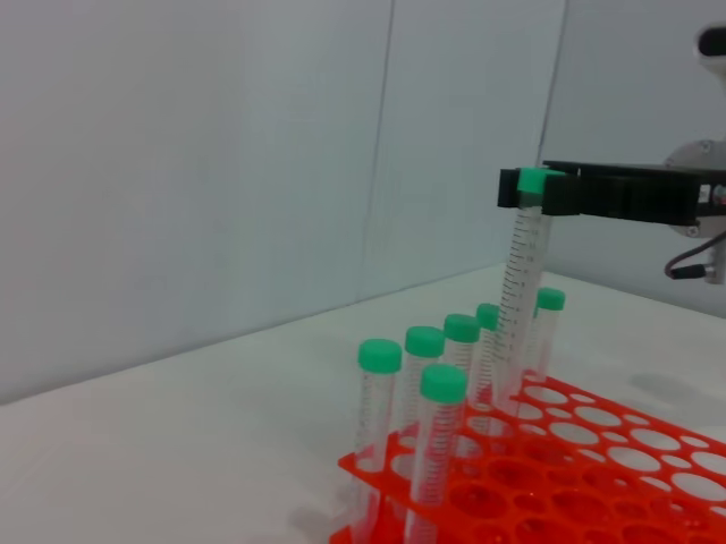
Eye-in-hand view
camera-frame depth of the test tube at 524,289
The camera is 0.401 metres from the test tube at 524,289.
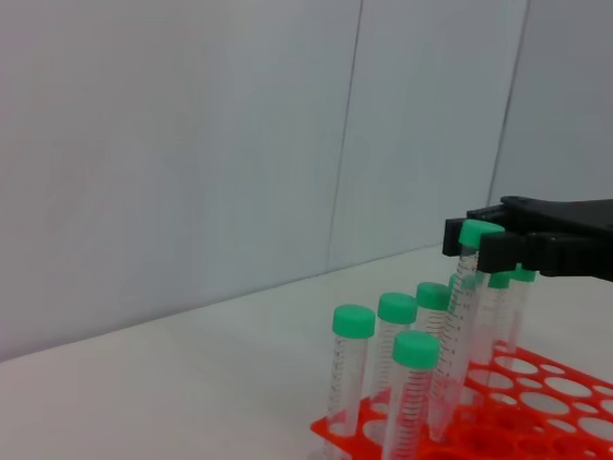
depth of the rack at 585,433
The camera is 0.372 metres from the rack at 585,433.
